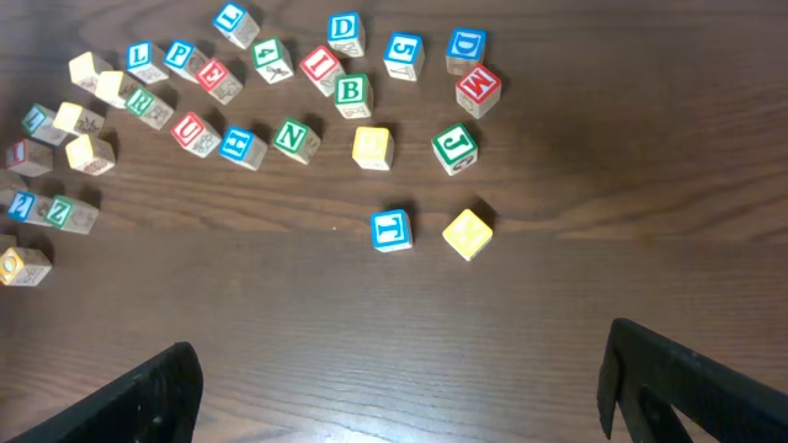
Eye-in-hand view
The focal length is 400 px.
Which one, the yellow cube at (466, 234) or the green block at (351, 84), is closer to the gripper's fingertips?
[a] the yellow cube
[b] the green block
a
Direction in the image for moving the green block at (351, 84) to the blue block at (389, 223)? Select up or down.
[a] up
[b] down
b
